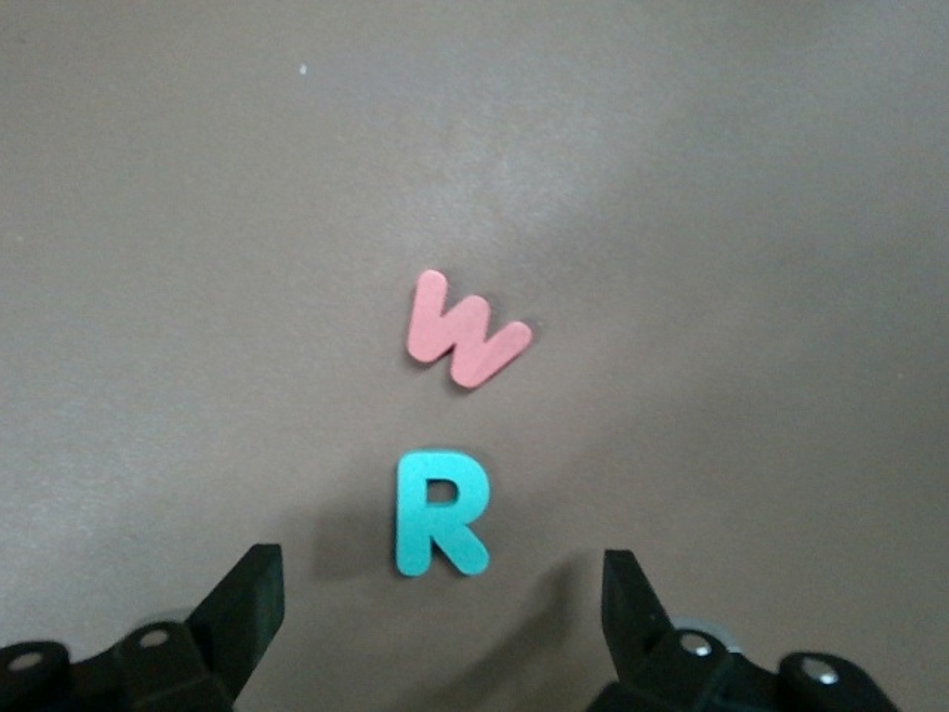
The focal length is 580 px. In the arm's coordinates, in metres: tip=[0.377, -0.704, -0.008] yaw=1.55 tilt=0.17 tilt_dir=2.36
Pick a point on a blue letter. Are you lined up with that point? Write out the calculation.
Blue letter: at (426, 522)
Spot straight below the gripper: (442, 578)
Offset right in the picture ≈ -0.004 m
Offset up in the picture ≈ 0.018 m
Picture right, in the arm's axes = (cos(yaw), sin(yaw)) = (cos(1.55), sin(1.55)) = (0.021, 1.000)
Picture up, in the arm's axes = (-sin(yaw), cos(yaw)) = (-1.000, 0.021)
Move = offset right · picture right + offset up · picture up = -0.004 · (0.021, 1.000) + 0.018 · (-1.000, 0.021) = (-0.018, -0.004) m
Goal = tip + move = (0.377, -0.704) + (-0.018, -0.004) = (0.359, -0.708) m
Length of the move = √((-0.018)² + (-0.004)²) = 0.018 m
Lined up (within 0.02 m)? 0.018 < 0.02, so yes
